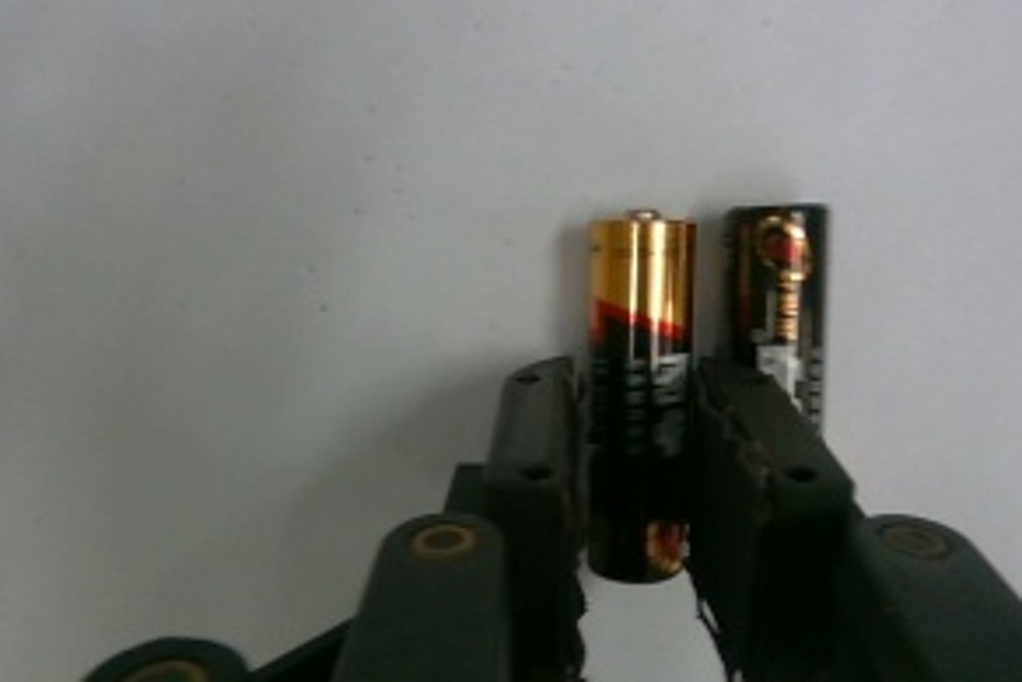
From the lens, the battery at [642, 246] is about 86 mm away.
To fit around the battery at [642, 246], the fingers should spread 11 mm.
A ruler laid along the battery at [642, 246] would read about 44 mm.
